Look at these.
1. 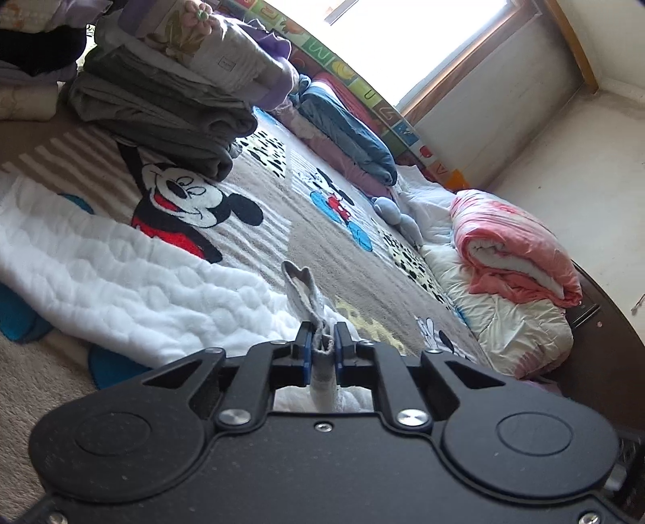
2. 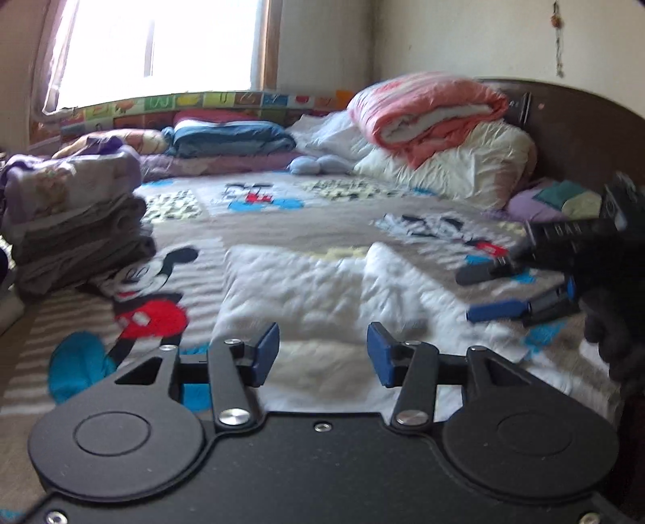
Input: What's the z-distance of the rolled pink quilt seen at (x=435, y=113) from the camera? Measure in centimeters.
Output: 95.7
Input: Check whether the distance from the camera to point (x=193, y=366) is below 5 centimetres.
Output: No.
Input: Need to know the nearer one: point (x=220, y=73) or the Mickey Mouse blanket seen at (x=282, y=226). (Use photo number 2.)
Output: Mickey Mouse blanket seen at (x=282, y=226)
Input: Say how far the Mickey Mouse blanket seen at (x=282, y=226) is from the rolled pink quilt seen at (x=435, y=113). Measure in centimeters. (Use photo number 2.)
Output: 78.0
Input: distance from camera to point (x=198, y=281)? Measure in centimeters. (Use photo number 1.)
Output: 20.7
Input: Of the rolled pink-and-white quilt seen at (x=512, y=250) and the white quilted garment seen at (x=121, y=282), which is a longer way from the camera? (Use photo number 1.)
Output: rolled pink-and-white quilt
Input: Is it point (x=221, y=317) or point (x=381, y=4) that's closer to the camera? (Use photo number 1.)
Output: point (x=221, y=317)
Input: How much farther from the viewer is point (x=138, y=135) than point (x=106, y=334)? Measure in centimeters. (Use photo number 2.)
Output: 82.5
